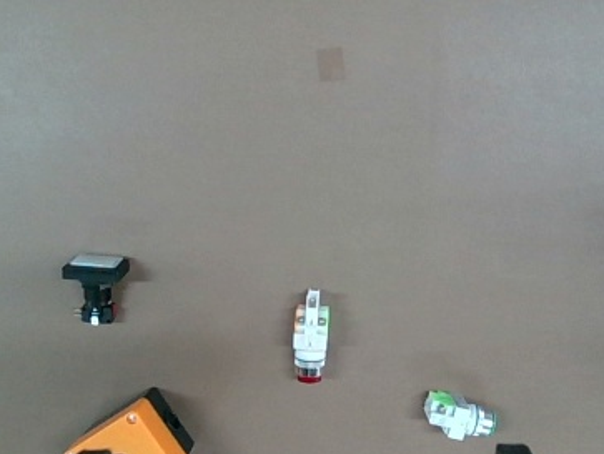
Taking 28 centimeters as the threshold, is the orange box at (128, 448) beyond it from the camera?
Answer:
Yes.
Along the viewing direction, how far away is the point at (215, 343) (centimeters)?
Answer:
The depth is 62.0 centimeters.
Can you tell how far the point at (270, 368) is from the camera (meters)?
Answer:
The camera is 0.620 meters from the point at (270, 368).
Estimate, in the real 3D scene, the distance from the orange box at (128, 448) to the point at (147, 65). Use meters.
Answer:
~0.338 meters
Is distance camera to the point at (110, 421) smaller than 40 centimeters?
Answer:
No.
